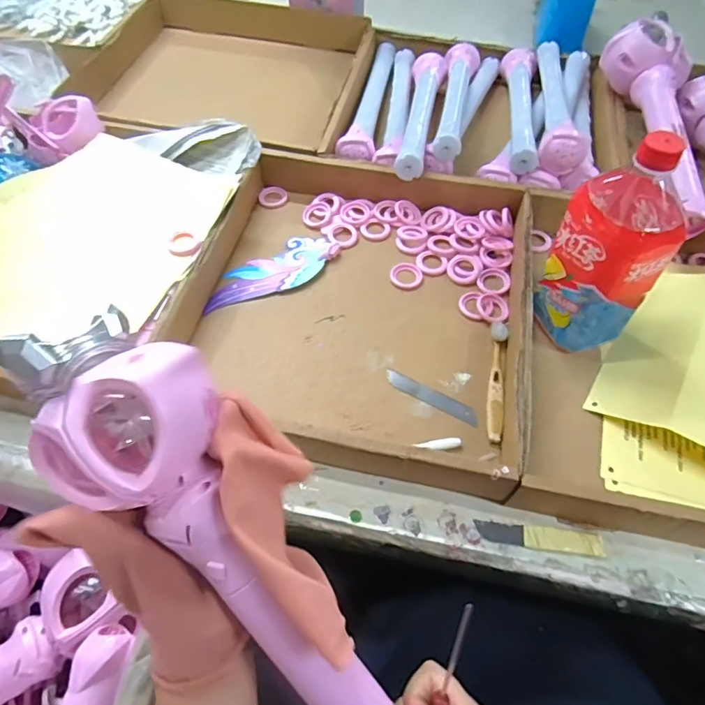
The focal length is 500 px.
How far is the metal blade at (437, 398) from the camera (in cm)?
50.9
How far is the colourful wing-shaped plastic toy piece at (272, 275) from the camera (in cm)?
59.2
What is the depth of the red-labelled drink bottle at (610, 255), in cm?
46.9
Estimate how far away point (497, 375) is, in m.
0.504
